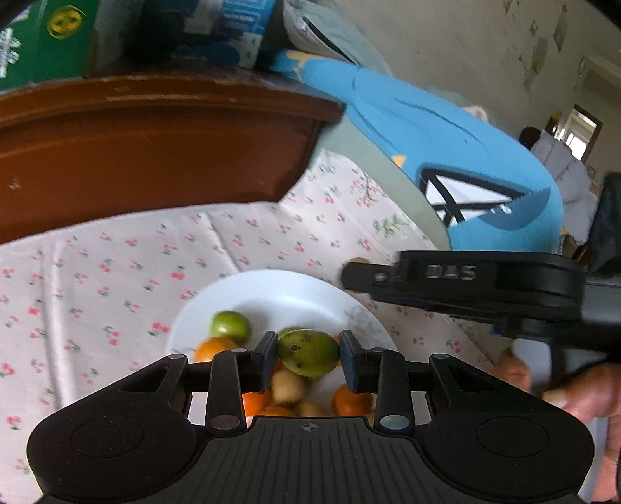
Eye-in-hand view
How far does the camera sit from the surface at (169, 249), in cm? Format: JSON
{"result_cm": 27.9}
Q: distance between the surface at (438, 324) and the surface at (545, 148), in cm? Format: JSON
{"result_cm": 164.8}
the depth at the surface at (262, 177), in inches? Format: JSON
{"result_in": 14.6}
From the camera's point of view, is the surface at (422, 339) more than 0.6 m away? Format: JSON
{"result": false}
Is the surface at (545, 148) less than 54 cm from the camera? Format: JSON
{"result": false}
